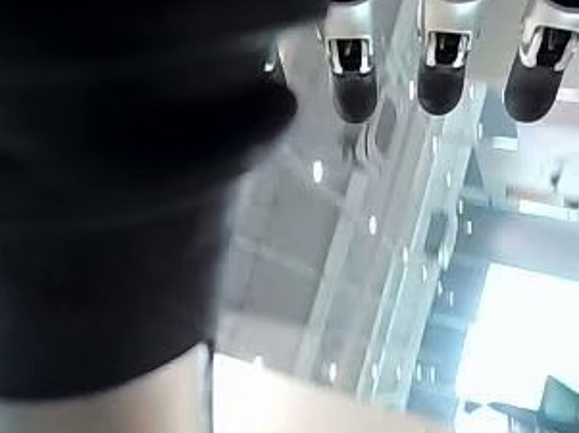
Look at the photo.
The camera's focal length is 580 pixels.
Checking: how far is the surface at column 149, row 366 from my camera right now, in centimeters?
The camera is 6.5 cm from the surface at column 149, row 366.
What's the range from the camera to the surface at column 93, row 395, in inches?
It's 2.5 in away.
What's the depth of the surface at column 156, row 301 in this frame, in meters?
Looks like 0.062 m.
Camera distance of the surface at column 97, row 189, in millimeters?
The camera is 53 mm from the surface at column 97, row 189.
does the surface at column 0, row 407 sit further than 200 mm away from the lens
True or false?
false
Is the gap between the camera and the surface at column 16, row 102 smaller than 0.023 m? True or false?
false
